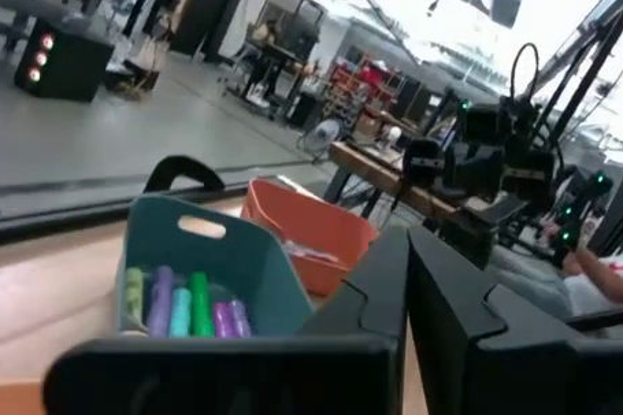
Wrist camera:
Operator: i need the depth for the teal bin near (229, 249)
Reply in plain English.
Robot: It's about 0.458 m away.
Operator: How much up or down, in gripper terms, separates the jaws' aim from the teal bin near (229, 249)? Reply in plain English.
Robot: Just 0.177 m down.
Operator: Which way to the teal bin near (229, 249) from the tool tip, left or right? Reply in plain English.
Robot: My answer: left.
